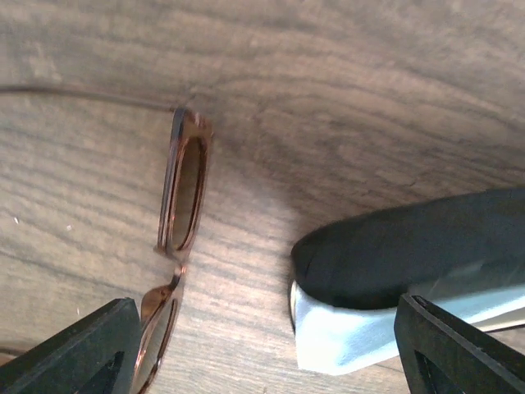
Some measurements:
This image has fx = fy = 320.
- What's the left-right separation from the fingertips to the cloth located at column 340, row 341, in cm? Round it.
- right by 3 cm
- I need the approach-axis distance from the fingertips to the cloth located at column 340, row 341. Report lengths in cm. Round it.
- ~4 cm
